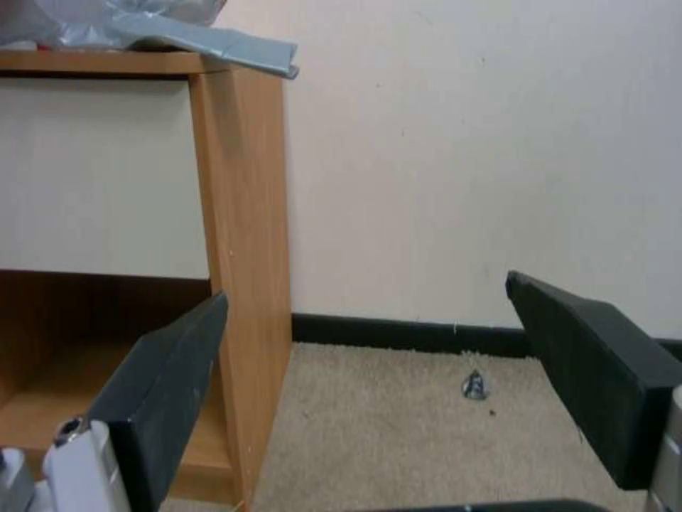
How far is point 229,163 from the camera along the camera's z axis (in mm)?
399

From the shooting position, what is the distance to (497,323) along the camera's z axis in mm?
807

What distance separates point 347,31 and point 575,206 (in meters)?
0.53

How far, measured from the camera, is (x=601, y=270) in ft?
2.45

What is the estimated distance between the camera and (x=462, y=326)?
809mm

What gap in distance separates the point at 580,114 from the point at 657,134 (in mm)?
153

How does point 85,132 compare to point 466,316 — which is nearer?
point 85,132

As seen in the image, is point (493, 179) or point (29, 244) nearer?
point (29, 244)

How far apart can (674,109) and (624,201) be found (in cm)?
14.1

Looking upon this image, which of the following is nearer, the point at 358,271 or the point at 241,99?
the point at 241,99

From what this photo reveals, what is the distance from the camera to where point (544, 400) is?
27.83 inches

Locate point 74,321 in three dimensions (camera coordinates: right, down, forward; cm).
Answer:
(-52.2, 9.3, 67.1)

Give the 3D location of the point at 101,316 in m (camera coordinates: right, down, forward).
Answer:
(-0.497, 0.089, 0.713)

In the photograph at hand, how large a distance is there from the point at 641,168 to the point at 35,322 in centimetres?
113.5

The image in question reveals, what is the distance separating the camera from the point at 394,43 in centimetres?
60.9

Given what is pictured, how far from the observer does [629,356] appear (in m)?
0.08

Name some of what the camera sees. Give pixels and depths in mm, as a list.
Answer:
- garbage bag [213, 47]: 315 mm
- table [241, 235]: 452 mm

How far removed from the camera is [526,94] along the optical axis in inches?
24.76
